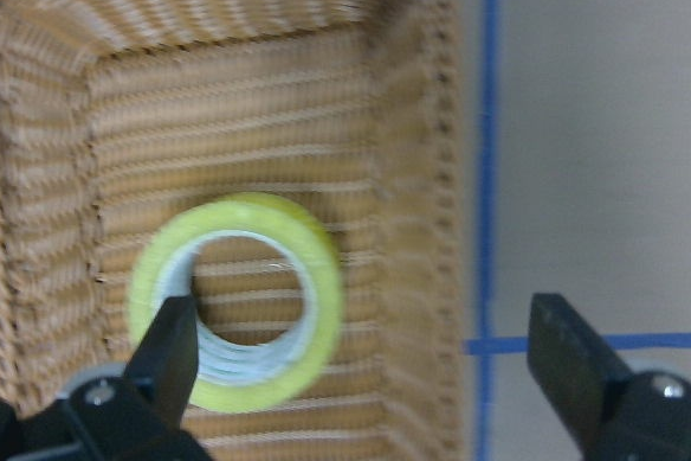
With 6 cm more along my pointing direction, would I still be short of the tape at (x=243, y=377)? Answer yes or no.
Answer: yes
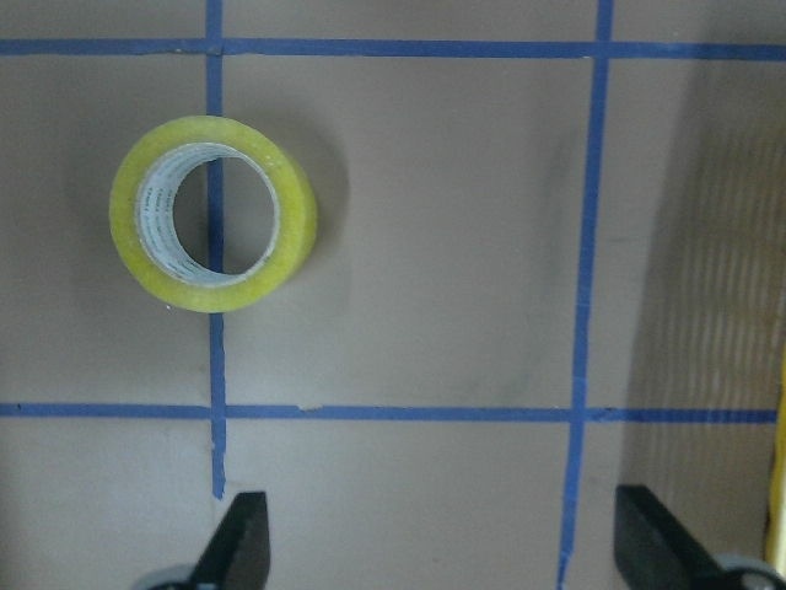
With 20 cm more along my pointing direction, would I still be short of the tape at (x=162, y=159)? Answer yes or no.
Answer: no
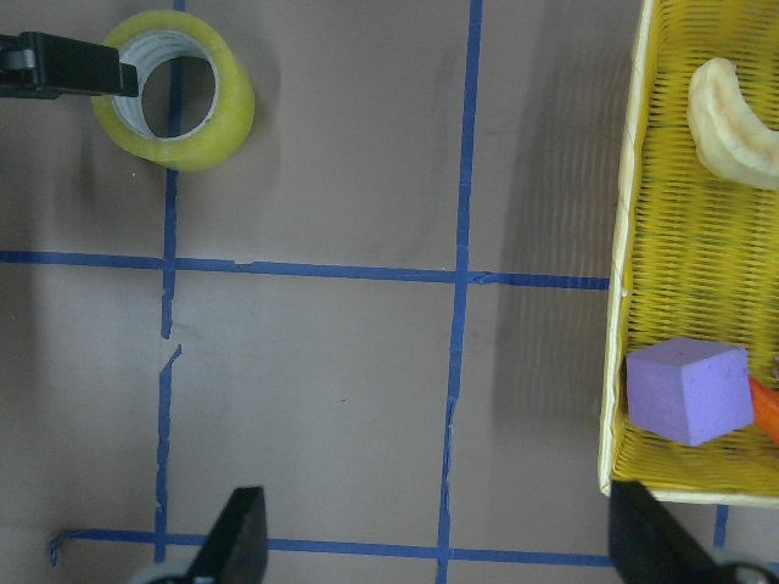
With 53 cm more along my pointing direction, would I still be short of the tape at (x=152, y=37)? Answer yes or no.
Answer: no
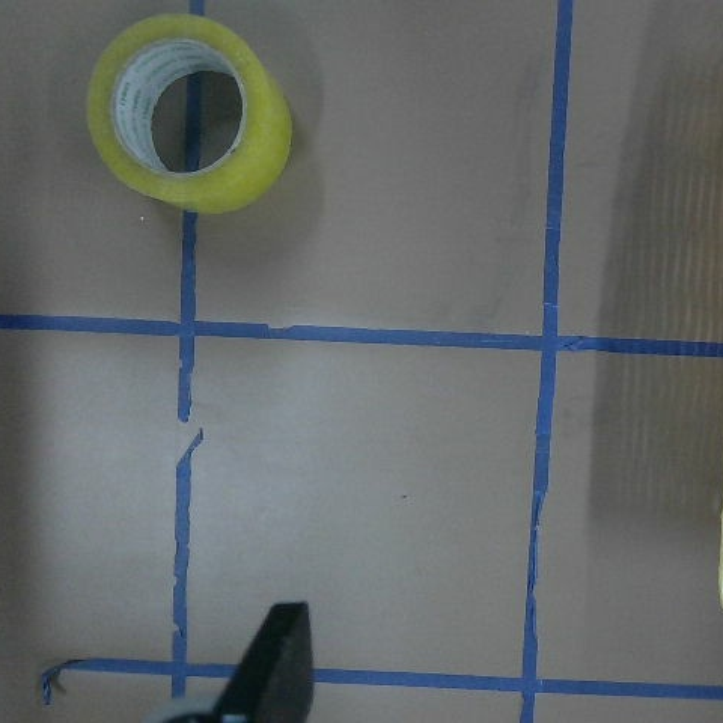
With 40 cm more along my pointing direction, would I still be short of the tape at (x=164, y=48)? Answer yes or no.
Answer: no
